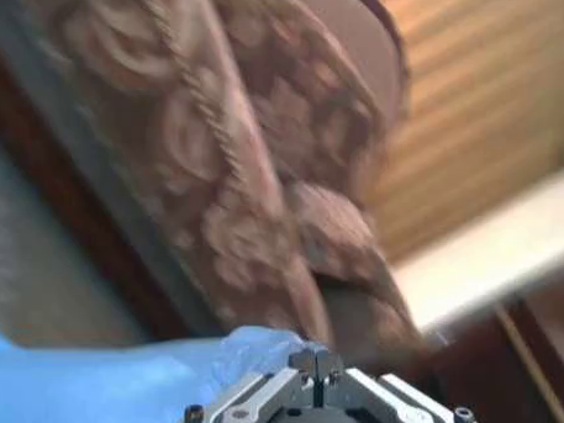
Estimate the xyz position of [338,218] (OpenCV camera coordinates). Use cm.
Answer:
(19.9, 1.9, 139.9)

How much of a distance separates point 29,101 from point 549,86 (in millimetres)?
3248

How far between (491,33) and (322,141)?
1.74m

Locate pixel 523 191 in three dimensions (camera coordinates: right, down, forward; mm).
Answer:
(2019, -124, 3283)

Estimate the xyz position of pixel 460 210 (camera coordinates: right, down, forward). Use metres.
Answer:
(1.502, -0.008, 3.322)

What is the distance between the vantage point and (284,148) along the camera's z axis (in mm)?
1444

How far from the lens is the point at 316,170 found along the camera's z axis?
1564 millimetres

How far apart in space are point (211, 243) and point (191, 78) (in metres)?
0.25

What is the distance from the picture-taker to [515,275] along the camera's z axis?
2.49 metres

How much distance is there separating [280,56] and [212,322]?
68.9 centimetres

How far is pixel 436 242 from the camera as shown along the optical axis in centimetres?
346.1

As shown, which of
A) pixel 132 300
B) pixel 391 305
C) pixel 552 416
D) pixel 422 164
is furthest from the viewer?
pixel 422 164

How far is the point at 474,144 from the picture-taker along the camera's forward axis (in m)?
3.01

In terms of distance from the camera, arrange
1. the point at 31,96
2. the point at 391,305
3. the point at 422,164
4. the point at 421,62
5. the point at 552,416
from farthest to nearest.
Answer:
1. the point at 422,164
2. the point at 421,62
3. the point at 391,305
4. the point at 31,96
5. the point at 552,416

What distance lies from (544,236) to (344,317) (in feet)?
6.45

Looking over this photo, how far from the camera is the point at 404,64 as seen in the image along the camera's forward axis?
192.6 centimetres

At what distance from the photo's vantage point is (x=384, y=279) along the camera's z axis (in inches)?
56.68

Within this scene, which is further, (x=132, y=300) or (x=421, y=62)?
(x=421, y=62)

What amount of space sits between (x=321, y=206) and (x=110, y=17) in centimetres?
92.3

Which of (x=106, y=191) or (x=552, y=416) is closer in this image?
(x=552, y=416)

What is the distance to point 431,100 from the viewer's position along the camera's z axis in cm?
275.8

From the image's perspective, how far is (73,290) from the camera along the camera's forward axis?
888 mm

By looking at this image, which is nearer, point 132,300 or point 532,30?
point 132,300
